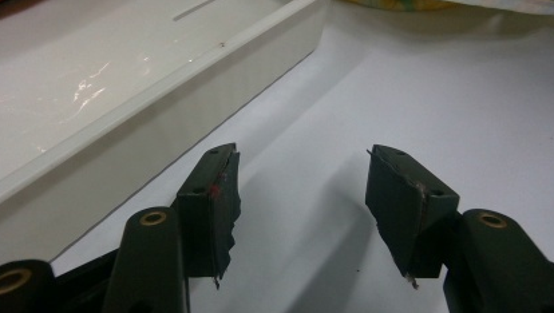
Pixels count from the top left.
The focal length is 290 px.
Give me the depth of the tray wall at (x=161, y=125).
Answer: Approx. 3.7 in
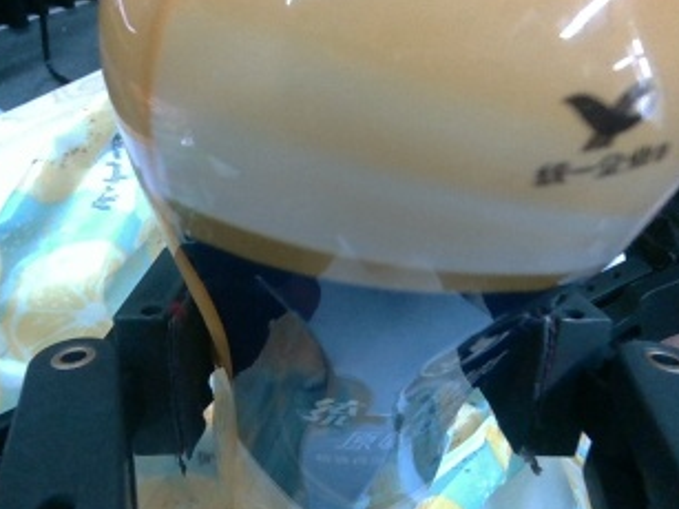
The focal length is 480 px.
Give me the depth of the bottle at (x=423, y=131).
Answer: Approx. 1.9 in
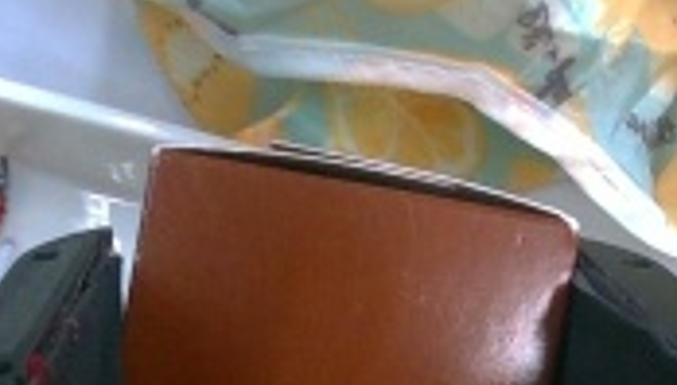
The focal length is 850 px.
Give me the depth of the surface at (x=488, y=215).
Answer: Approx. 3.5 in
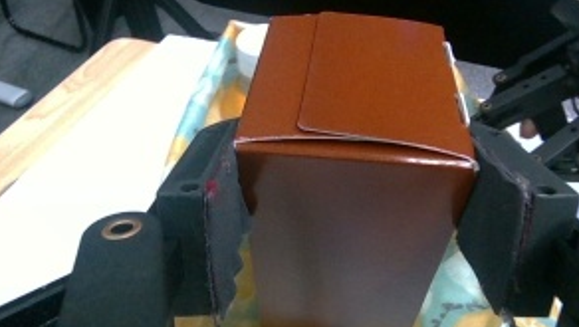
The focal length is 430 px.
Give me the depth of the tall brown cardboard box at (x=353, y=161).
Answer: Approx. 3.4 in
